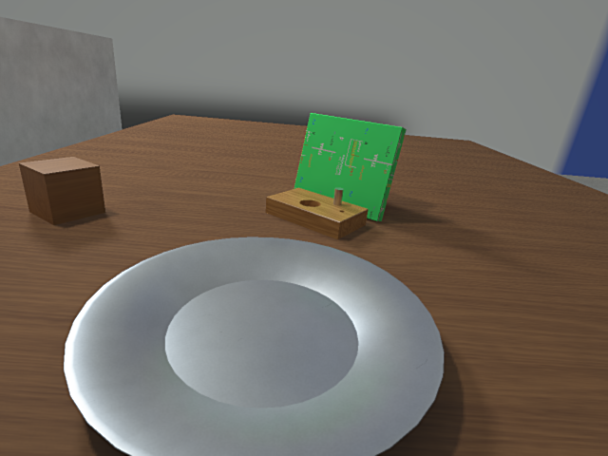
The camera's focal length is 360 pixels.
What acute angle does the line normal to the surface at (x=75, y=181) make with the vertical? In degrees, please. 90
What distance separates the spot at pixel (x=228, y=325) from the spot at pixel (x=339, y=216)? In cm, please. 16
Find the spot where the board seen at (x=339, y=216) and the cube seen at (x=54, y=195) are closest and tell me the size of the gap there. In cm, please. 14
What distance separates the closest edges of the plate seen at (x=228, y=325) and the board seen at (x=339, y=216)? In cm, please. 5
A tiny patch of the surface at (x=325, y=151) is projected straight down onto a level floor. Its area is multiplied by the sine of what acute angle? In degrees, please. 13
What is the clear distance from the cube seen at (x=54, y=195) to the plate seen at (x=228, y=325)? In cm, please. 13
